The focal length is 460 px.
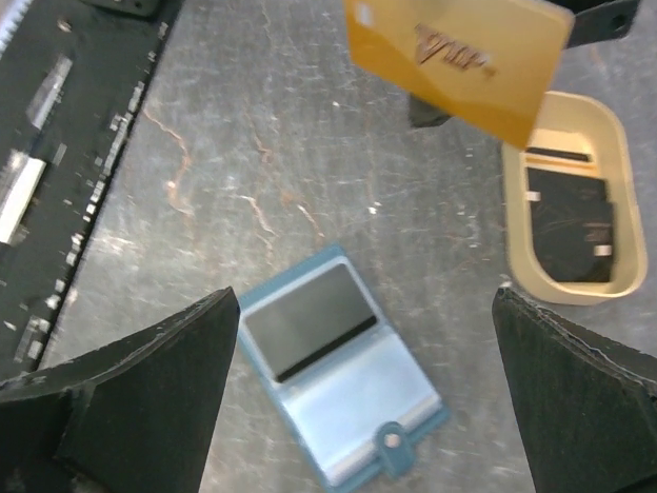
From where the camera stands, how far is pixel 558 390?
95 mm

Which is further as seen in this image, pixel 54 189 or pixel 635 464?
pixel 54 189

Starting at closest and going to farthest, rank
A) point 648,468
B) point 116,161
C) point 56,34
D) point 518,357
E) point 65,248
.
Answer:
point 648,468, point 518,357, point 65,248, point 116,161, point 56,34

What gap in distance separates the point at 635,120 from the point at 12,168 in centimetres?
57.3

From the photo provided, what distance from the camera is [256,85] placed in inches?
16.55

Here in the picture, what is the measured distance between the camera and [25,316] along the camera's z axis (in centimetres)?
33.6

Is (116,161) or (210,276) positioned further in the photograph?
(116,161)

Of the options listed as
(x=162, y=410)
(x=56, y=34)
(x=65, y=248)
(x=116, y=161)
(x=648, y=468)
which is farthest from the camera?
(x=56, y=34)

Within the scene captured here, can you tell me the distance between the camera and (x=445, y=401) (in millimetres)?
337

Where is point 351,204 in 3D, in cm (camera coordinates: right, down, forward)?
(2.0, -3.5, 38.7)

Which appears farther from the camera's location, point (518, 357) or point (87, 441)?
point (518, 357)

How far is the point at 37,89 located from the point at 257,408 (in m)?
0.316

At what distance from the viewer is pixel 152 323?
34.1 cm

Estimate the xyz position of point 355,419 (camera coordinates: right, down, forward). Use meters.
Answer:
(0.019, 0.120, 0.313)

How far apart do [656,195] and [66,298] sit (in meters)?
0.522

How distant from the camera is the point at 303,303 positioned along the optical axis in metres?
0.339

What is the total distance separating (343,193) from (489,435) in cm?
22.4

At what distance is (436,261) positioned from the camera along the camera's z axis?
0.375 metres

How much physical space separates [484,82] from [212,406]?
0.130 meters

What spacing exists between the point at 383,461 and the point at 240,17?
1.348 ft

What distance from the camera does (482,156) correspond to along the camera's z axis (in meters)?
0.415

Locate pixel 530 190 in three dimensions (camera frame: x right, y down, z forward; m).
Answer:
(0.172, -0.048, 0.373)

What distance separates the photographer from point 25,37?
1.349 ft
